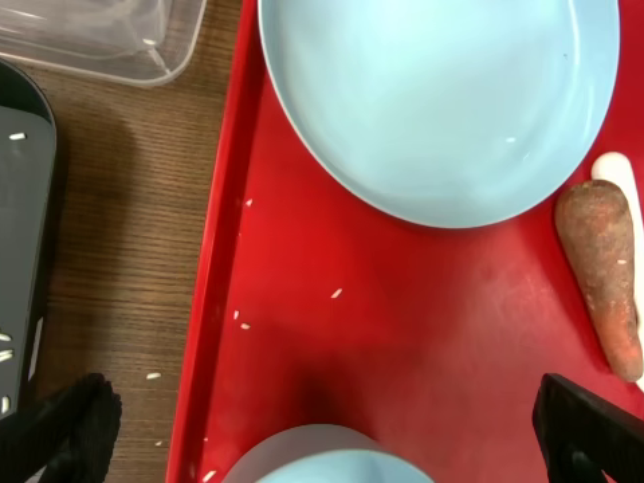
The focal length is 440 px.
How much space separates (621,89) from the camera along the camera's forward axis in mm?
248

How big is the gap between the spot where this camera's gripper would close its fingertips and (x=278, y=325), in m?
0.115

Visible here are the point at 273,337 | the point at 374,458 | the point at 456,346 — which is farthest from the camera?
the point at 456,346

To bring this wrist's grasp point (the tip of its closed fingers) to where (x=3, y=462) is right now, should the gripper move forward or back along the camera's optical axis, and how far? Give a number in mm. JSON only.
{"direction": "back", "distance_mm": 31}

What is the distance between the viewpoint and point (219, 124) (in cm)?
19.7

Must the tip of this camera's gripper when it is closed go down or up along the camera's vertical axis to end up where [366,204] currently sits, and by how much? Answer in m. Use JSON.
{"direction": "up", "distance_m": 0.052}

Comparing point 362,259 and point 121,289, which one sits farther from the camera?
point 362,259

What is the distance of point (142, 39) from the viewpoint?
7.03 inches

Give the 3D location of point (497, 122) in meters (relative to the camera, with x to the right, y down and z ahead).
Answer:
(0.092, -0.062, 0.227)

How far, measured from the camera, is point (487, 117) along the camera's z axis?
0.225m

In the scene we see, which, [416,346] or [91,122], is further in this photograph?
[416,346]

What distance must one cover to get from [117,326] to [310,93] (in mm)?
136

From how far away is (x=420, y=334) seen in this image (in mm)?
228

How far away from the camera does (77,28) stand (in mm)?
174

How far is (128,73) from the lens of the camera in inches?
7.12

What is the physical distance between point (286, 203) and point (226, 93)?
56mm

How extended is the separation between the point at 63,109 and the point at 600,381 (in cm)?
32.2

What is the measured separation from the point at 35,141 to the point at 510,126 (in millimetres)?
223

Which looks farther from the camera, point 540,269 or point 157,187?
point 540,269

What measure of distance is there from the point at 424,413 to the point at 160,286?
151mm

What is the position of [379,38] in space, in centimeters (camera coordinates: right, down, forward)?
(2.7, -9.7, 20.7)

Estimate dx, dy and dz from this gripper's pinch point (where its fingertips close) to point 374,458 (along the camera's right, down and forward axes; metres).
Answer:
(0.022, 0.055, 0.082)

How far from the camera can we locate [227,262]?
198mm

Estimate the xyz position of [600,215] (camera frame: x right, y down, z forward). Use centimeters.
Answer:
(13.8, -1.3, 21.2)

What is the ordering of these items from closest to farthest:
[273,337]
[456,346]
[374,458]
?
[374,458], [273,337], [456,346]

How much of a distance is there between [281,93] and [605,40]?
0.174 m

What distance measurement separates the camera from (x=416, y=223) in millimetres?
222
